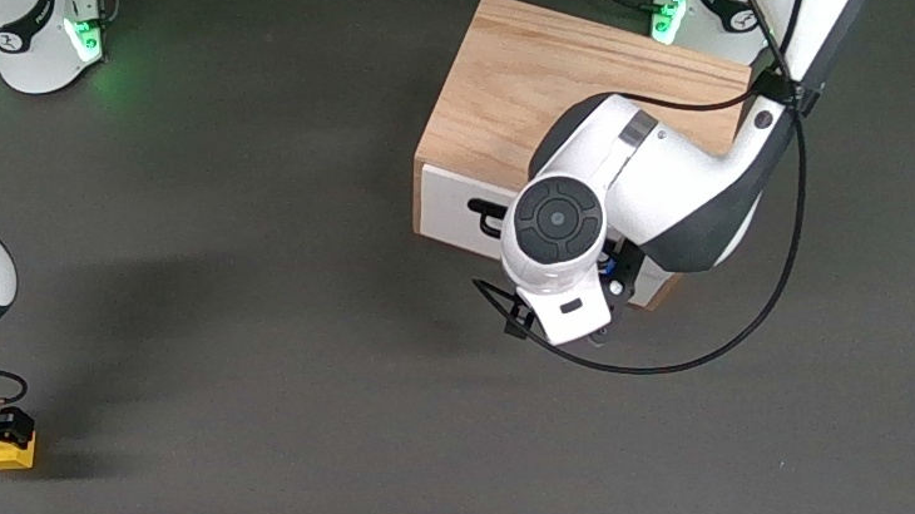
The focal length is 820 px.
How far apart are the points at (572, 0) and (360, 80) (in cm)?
36.6
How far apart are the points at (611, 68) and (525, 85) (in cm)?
10.5
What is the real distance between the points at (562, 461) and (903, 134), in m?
0.705
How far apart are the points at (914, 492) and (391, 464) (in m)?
0.642
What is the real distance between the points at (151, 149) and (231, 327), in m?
0.313
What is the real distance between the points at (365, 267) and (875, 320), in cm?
68.0
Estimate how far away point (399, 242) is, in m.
1.155
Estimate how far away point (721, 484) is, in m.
1.015
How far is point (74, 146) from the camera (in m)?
1.234
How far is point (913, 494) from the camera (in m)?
1.003
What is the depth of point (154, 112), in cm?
124.7
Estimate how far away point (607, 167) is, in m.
0.649
